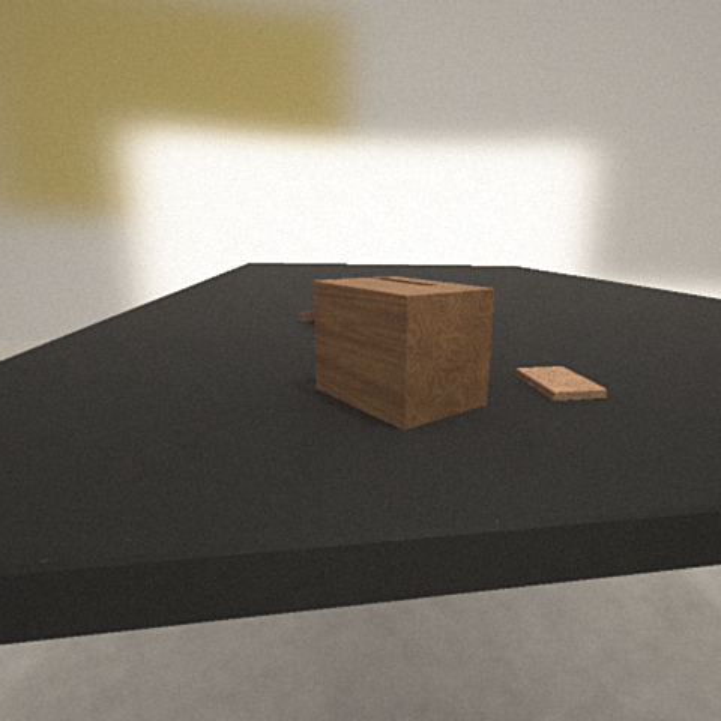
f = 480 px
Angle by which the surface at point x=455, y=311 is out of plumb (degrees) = 0
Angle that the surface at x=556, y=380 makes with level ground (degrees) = 1
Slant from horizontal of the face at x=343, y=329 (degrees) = 90
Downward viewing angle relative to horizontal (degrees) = 15
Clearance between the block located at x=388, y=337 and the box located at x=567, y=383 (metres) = 0.046
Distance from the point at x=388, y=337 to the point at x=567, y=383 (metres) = 0.144
